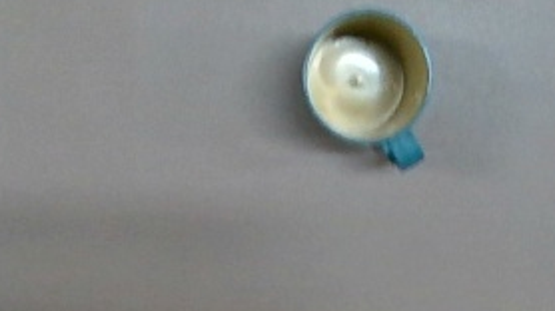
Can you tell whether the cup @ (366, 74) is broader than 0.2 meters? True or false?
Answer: False
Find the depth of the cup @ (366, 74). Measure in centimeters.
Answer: Its depth is about 56.5 centimeters.
